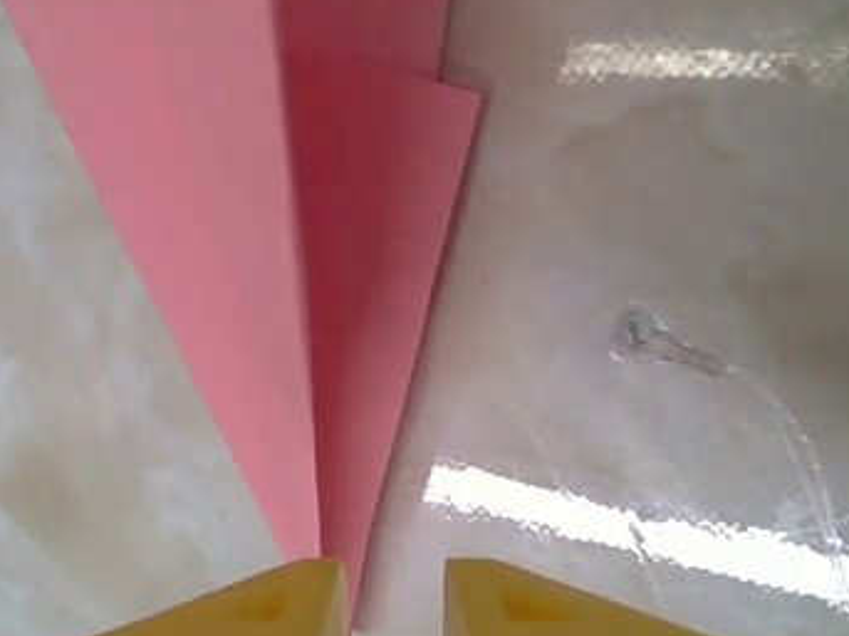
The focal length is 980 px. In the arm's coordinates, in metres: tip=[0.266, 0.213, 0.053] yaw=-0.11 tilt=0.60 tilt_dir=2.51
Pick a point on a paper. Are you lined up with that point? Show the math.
Paper: pixel (219, 3)
Going straight down, the gripper lands at: (564, 452)
Offset right in the picture ~ -0.049 m
Offset up in the picture ~ 0.060 m
Picture right, in the arm's axes = (cos(yaw), sin(yaw)) = (cos(-0.11), sin(-0.11)) = (0.994, -0.110)
Picture up, in the arm's axes = (-sin(yaw), cos(yaw)) = (0.110, 0.994)
Move = offset right * picture right + offset up * picture up = -0.049 * (0.994, -0.110) + 0.060 * (0.110, 0.994) = (-0.042, 0.065) m
New position = tip + move = (0.266, 0.213) + (-0.042, 0.065) = (0.224, 0.278) m
Distance to move = sqrt((-0.042)**2 + 0.065**2) = 0.077 m
Lined up (within 0.02 m)? 0.077 >= 0.02, so no
